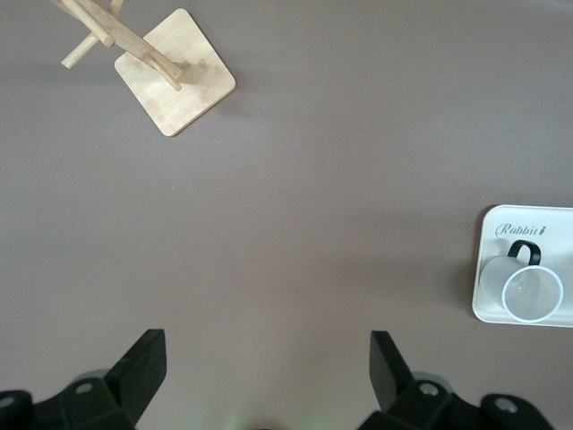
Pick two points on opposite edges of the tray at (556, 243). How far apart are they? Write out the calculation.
Actual size ≈ 20.7 cm
Edge pixels: (521, 323), (526, 206)
Apparent size = √((526 - 521)² + (323 - 206)²) = 117 px
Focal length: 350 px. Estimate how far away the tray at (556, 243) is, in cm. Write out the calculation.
Distance = focal length · actual size / apparent size = 350 · 20.7 / 117 = 61.9 cm
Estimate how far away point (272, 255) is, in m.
0.653
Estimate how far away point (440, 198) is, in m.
0.624
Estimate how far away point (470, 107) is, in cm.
59.9
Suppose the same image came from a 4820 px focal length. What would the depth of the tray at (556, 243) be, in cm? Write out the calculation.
Distance = focal length · actual size / apparent size = 4820 · 20.7 / 117 = 852.8 cm
